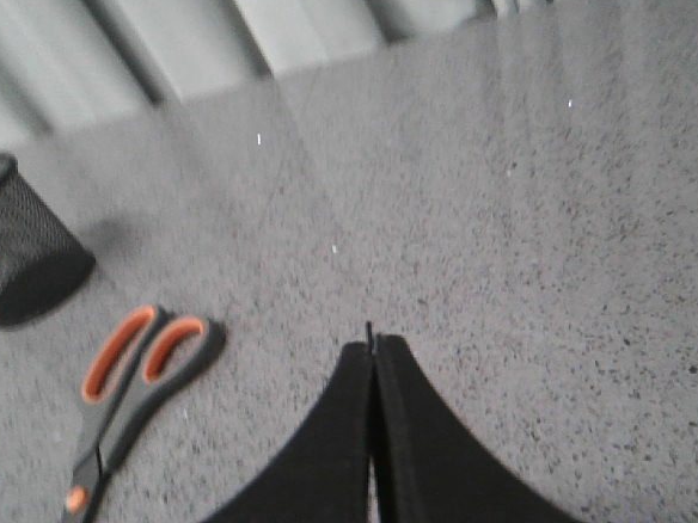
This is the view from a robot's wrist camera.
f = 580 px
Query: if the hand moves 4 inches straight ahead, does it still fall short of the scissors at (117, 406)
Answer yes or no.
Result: Yes.
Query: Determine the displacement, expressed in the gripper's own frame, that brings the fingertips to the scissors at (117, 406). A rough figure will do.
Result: Left: 13 centimeters; down: 13 centimeters; forward: 16 centimeters.
